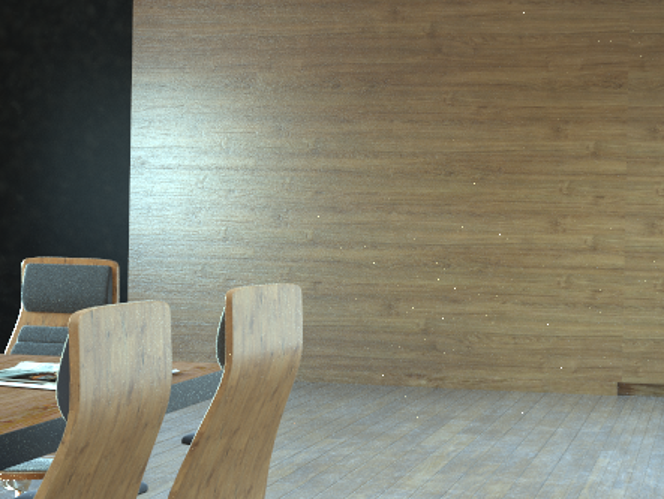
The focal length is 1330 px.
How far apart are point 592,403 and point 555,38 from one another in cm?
278

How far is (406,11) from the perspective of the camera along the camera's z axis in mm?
10318

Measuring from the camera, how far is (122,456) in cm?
264

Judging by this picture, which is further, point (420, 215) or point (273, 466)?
point (420, 215)

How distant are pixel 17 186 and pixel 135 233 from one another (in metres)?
1.17

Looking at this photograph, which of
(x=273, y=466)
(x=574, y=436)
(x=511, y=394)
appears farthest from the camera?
(x=511, y=394)

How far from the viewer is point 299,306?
352 centimetres

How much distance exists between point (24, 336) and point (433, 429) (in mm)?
3639

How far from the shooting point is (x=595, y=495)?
6252 mm

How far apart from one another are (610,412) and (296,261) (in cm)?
291

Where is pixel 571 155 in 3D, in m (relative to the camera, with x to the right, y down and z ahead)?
(1.82, -0.72, 9.97)

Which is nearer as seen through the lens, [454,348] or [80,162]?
[454,348]

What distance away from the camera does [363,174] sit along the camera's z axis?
34.2 ft

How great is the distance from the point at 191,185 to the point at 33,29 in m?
1.94

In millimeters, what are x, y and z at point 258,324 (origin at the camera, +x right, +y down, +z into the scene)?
(-179, 185, 3304)

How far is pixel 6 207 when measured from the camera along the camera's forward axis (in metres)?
11.4

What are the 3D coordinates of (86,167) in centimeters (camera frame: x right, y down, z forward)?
(-202, -68, 1120)

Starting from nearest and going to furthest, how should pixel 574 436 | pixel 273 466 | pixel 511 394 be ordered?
pixel 273 466 → pixel 574 436 → pixel 511 394

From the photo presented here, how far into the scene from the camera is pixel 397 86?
10.3m

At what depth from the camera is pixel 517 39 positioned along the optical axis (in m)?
10.1

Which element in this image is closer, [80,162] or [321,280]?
[321,280]

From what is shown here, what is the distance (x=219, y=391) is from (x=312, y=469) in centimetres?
377

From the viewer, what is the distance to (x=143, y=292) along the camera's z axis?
10967mm
